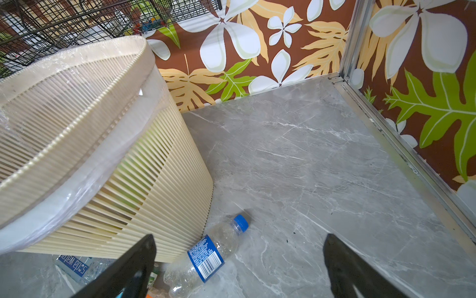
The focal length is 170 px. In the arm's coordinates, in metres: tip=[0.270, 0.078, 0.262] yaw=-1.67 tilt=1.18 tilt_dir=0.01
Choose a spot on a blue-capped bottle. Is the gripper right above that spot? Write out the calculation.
Blue-capped bottle: at (194, 267)
Spot straight below the gripper: (272, 279)
Offset right in the image ≈ -0.128 m
Offset up in the image ≈ 0.016 m
Image right, in the arm's axes = (cos(yaw), sin(yaw)) = (cos(-1.67), sin(-1.67)) = (-0.099, -0.995)
Image up, in the arm's axes = (-sin(yaw), cos(yaw)) = (0.995, -0.099)
Move = offset right × image right + offset up × image up = -0.128 × (-0.099, -0.995) + 0.016 × (0.995, -0.099) = (0.029, 0.126) m
New position = tip + move = (0.270, 0.078) + (0.029, 0.126) = (0.299, 0.204) m
Length of the move = √(0.029² + 0.126²) = 0.129 m
Lined up (within 0.02 m)? 0.129 ≥ 0.02, so no
